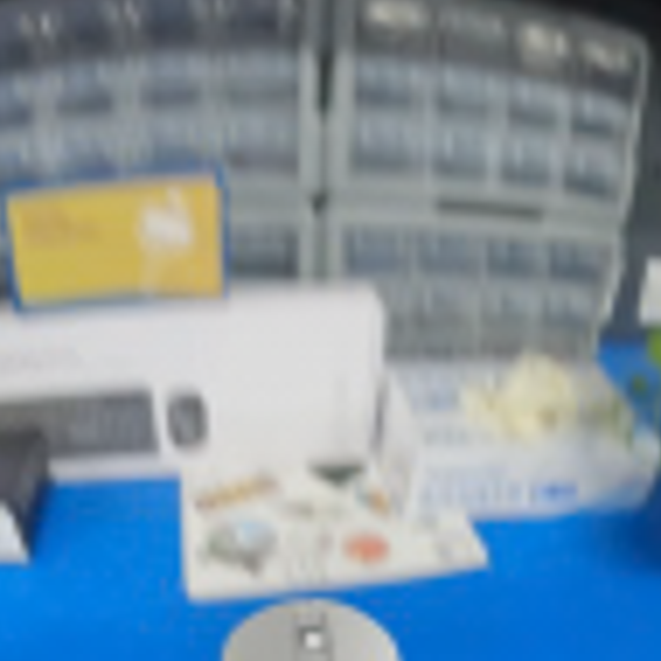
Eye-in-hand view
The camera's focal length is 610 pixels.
**Question:** How far from the camera would you say the point at (622,114) is?
**Answer:** 471 mm

**Question:** How far off is the point at (420,476) from whoever took this picture?
**Answer:** 411 mm

**Question:** How long would a straight line from the point at (455,100) to the point at (316,476) be?
**Answer:** 318 mm

**Question:** How far from the camera would you say the point at (3,73) is?
**Answer:** 375 mm

**Question:** Give me the depth of the point at (177,379).
**Answer:** 433 mm

